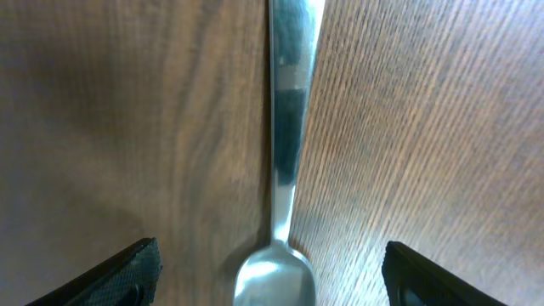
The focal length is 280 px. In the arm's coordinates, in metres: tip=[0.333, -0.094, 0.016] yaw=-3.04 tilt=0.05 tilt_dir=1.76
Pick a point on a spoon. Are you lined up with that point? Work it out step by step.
Spoon: at (274, 279)
Spot straight below the gripper: (269, 210)
Error right in the image ~ 0.003 m
Error up in the image ~ -0.046 m
Image right, in the arm's axes = (cos(yaw), sin(yaw)) = (cos(-3.04), sin(-3.04)) = (-0.995, -0.101)
Image up, in the arm's axes = (-sin(yaw), cos(yaw)) = (0.101, -0.995)
Move = error right * image right + error up * image up = 0.003 * (-0.995, -0.101) + (-0.046) * (0.101, -0.995) = (-0.008, 0.045) m
Target = tip + move = (0.333, -0.094) + (-0.008, 0.045) = (0.325, -0.049) m
Length of the move = sqrt((-0.008)**2 + 0.045**2) = 0.046 m
Lined up (within 0.02 m)? 0.046 >= 0.02, so no
